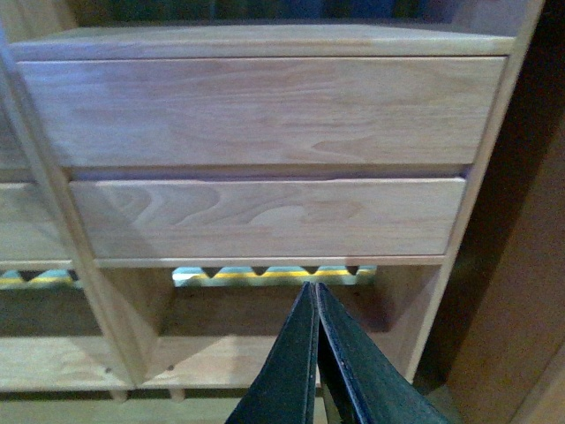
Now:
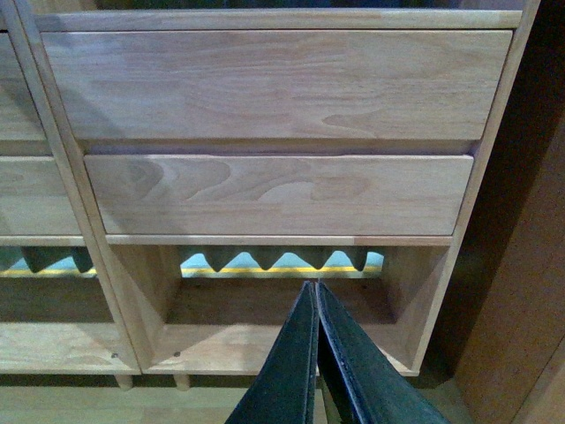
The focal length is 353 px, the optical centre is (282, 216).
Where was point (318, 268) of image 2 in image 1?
[312, 273]
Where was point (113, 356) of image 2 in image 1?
[106, 371]
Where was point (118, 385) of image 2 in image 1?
[112, 398]
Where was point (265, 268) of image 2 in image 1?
[259, 274]
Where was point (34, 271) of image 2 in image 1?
[25, 280]
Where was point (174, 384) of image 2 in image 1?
[169, 396]
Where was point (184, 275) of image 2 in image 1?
[176, 283]
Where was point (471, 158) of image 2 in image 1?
[464, 181]
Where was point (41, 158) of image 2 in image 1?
[24, 186]
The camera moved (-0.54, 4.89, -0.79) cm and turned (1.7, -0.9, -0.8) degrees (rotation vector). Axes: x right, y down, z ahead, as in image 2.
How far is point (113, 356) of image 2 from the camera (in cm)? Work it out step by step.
Match in image 1: (106, 371)
Lens distortion: small
Corrected for the turn = (106, 371) rotated by (-1.7, 0.9, 0.8) degrees = (108, 380)
Shift in y = 380 - 356 = 24 px
Pixels from centre = 380 - 216 = 164 px
Depth = (focal length × move down - pixels from centre × move ahead) / shift = (353 × 4.89 - 164 × (-0.79)) / 24 = (1726.17 - (-129.56)) / 24 = 1855.73 / 24 = 77.3 cm
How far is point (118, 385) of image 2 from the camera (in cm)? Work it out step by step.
Match in image 1: (112, 398)
Lens distortion: small
Corrected for the turn = (112, 398) rotated by (-1.7, 0.9, 0.8) degrees = (114, 408)
Shift in y = 408 - 385 = 23 px
Pixels from centre = 408 - 216 = 192 px
Depth = (focal length × move down - pixels from centre × move ahead) / shift = (353 × 4.89 - 192 × (-0.79)) / 23 = (1726.17 - (-151.68)) / 23 = 1877.85 / 23 = 81.6 cm
